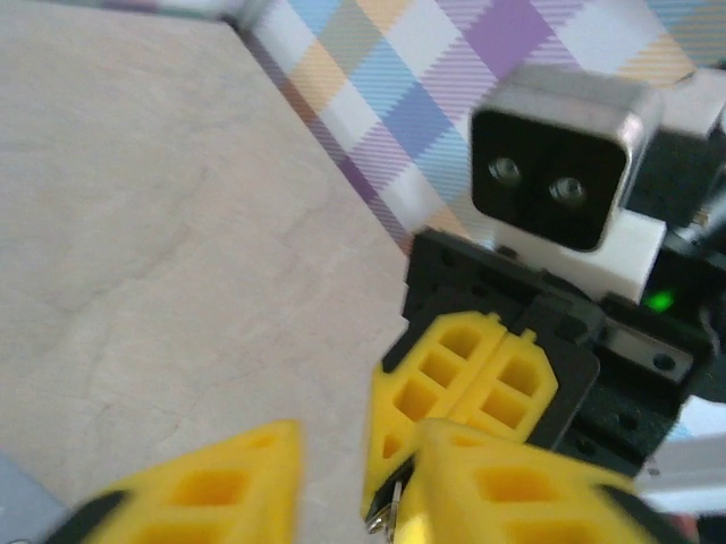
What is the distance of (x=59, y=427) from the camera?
30.8 centimetres

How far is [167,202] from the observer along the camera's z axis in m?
0.465

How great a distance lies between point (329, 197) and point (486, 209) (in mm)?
534

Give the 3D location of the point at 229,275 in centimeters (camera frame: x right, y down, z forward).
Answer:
(-13.4, 0.3, 47.0)

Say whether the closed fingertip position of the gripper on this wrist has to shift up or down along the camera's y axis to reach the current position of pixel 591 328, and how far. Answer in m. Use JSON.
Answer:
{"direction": "up", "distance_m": 0.019}

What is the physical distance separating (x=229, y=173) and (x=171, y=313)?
0.213 m

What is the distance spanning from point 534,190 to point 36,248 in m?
0.389

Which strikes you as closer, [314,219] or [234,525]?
[234,525]

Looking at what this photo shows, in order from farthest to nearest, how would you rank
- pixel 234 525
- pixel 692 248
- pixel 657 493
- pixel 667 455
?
pixel 667 455
pixel 657 493
pixel 692 248
pixel 234 525

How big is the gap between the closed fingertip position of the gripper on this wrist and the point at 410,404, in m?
0.038

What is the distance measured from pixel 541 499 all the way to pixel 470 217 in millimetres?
678

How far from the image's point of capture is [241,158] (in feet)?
1.889

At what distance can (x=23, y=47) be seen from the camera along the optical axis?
1.465ft

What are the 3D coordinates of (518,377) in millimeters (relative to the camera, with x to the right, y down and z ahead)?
(47, 30, 128)

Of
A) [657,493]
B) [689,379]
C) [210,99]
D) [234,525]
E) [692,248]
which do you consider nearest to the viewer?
[234,525]

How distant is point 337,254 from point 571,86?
0.500 m

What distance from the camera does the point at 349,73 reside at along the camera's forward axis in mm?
728

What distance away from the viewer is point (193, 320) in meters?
0.416

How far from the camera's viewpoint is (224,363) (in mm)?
415

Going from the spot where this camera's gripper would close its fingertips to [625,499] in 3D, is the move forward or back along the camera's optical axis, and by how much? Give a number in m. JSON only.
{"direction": "back", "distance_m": 0.033}

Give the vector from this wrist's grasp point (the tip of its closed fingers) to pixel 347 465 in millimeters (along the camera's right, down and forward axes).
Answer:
(-10, 157, 352)

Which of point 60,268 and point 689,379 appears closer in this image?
point 689,379

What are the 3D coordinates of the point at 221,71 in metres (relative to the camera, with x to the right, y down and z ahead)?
(-0.196, -0.294, 0.644)

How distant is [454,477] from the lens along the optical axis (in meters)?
0.066

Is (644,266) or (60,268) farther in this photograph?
(60,268)

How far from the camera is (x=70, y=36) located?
49.4 centimetres

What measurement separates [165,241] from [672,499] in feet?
1.649
